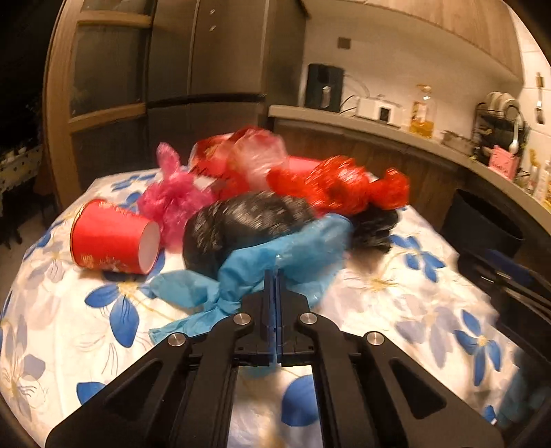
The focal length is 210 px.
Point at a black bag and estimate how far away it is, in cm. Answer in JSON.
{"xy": [241, 224], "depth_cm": 14.5}
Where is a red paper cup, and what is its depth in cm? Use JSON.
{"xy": [114, 238], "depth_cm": 14.6}
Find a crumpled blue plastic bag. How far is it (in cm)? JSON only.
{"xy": [275, 255], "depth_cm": 12.3}
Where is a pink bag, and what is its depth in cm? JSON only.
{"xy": [172, 200], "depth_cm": 19.6}
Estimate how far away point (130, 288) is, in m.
0.156
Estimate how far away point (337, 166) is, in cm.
20.2
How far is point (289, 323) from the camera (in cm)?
8.0
